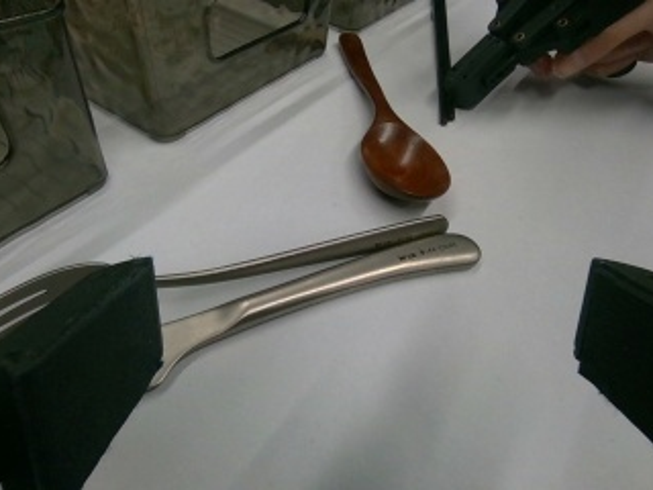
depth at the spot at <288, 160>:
8.9 in
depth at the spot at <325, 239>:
7.6 in
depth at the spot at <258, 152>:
9.0 in
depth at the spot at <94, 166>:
7.5 in
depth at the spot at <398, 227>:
7.6 in
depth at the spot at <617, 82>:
13.2 in
